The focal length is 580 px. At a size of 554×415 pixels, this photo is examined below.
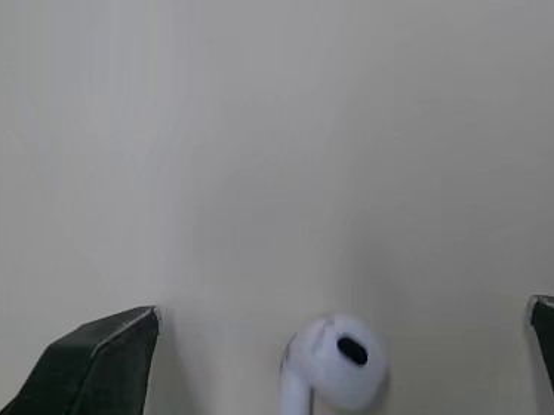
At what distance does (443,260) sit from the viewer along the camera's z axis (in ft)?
0.33

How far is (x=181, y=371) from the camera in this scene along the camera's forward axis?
10.5cm

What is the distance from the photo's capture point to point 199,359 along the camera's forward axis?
10.5 centimetres

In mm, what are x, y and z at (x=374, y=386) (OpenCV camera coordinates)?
(17, 31, 97)

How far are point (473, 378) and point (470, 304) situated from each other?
0.043 feet

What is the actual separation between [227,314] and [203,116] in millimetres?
36

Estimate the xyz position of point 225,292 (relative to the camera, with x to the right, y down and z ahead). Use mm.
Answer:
(-9, 16, 105)

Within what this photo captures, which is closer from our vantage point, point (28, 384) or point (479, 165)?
point (28, 384)

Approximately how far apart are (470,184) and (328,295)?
3.2cm

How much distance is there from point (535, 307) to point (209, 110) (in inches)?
2.57

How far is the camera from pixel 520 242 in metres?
0.10

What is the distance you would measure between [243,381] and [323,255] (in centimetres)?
2.7

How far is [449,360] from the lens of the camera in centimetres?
10.0

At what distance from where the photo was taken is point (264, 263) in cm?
10.4

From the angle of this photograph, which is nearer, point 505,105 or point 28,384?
point 28,384

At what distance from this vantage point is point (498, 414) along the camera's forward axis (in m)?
0.10

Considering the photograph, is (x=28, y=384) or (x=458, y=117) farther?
(x=458, y=117)

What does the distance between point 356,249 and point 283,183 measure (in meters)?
0.02

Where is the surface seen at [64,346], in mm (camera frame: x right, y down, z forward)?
(-28, 18, 75)

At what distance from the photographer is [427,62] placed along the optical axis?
104 millimetres

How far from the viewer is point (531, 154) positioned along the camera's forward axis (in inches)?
4.03
